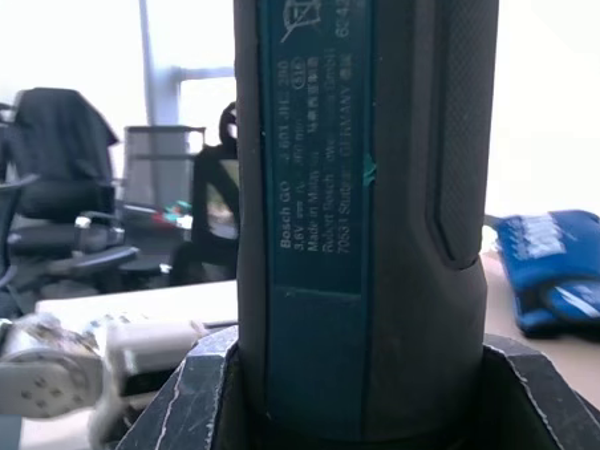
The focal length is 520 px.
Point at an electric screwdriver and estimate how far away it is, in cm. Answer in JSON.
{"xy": [364, 64], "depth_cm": 5.9}
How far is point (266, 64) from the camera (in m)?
0.063
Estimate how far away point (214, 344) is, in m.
0.082
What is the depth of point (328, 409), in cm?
7.1
